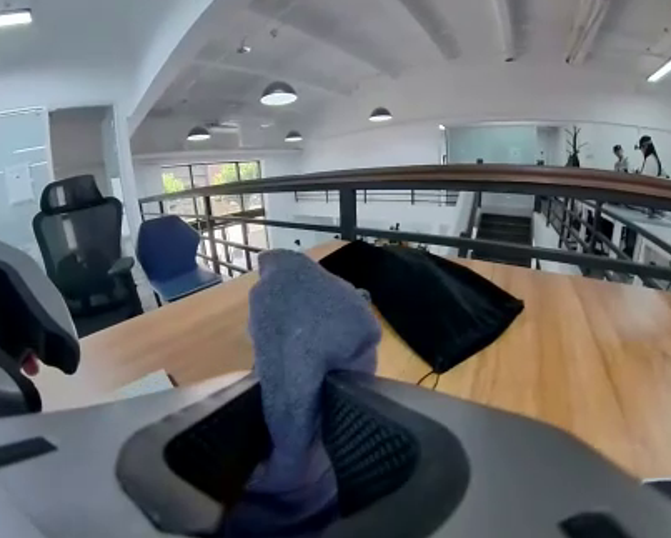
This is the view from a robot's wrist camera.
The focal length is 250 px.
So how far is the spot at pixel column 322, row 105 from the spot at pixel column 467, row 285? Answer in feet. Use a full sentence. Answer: In the real scene, the spot at pixel column 322, row 105 and the spot at pixel column 467, row 285 are separated by 23.9 ft, point to point.
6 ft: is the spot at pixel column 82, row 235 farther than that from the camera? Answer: no
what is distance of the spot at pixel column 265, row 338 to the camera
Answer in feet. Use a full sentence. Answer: Along the camera's viewing axis, the spot at pixel column 265, row 338 is 0.3 ft out.
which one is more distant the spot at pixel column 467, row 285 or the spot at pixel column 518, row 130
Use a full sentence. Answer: In this photo, of the spot at pixel column 467, row 285 and the spot at pixel column 518, row 130, the more distant one is the spot at pixel column 518, row 130.
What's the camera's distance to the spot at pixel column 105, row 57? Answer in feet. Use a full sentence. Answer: Looking through the camera, the spot at pixel column 105, row 57 is about 5.7 ft away.
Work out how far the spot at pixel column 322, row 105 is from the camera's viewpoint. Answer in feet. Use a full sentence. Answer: The scene depth at the spot at pixel column 322, row 105 is 20.0 ft.
